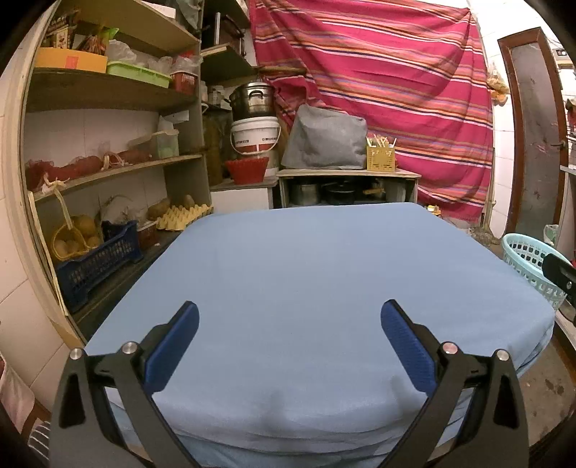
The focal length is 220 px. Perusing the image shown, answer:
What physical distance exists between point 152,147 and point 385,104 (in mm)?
1401

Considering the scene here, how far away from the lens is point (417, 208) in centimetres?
61.7

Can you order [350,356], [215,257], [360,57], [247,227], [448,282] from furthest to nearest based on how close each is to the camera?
[360,57], [247,227], [215,257], [448,282], [350,356]

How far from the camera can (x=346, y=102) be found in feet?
4.144

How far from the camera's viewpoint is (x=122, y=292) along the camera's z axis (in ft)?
1.594

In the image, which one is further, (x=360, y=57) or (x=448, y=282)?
(x=360, y=57)

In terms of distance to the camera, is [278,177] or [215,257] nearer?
[215,257]

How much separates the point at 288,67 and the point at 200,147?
0.885 m

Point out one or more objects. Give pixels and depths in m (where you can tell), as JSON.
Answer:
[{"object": "dark blue crate", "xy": [97, 259]}, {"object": "blue cloth", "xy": [316, 273], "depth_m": 0.347}, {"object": "basket", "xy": [529, 259]}]

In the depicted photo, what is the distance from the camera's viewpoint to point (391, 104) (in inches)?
46.77

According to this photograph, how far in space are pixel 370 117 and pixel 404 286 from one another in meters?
1.358

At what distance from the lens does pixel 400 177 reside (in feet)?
3.508

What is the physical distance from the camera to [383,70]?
106.3 centimetres

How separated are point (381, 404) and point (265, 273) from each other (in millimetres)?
263

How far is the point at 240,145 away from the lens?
4.064ft

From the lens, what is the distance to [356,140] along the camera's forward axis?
107.4 cm

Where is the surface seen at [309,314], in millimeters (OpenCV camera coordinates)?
(26, 96, 262)

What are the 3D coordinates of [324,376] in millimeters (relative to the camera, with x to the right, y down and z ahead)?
(34, 132, 178)
